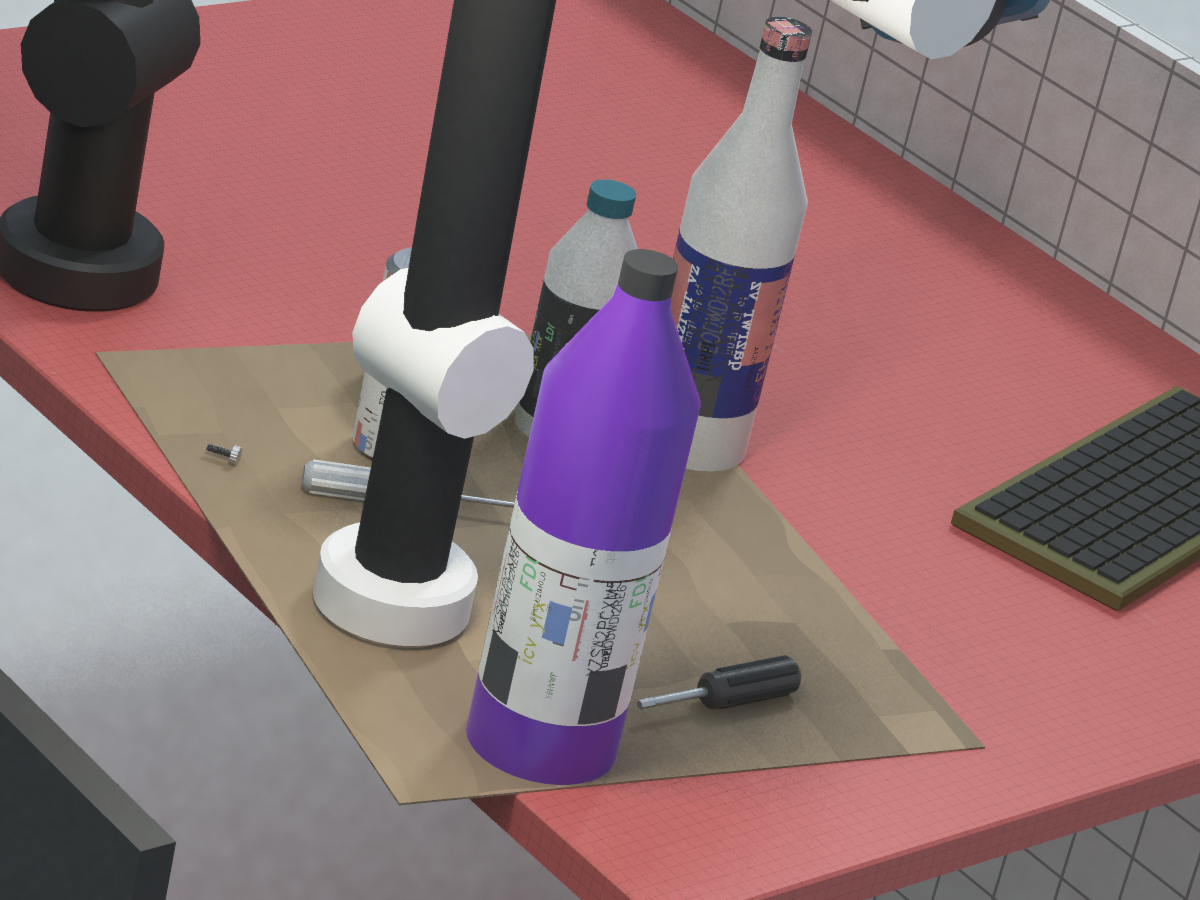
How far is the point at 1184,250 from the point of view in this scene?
2994 mm

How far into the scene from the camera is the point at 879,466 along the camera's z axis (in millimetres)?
2746

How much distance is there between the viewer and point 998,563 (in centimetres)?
266.1

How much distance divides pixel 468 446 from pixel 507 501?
0.186 meters

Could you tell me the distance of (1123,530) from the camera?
269.9cm

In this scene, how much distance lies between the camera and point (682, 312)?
104.11 inches

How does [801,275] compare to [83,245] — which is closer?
[83,245]

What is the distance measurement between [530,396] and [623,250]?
12.0cm

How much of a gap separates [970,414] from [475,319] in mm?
601

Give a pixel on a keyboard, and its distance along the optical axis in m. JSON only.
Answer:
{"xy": [1105, 505], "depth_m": 2.725}

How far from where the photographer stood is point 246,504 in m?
2.532

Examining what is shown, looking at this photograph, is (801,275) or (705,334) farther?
(801,275)

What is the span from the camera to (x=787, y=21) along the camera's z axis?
101.82 inches

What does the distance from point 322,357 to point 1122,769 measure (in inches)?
24.07

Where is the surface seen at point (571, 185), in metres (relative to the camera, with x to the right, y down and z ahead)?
(-0.021, -0.195, 3.038)

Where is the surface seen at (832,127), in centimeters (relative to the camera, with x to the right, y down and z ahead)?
(18.2, -25.3, 323.0)

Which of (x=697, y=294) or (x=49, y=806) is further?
(x=697, y=294)

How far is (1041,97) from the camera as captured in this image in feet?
10.104
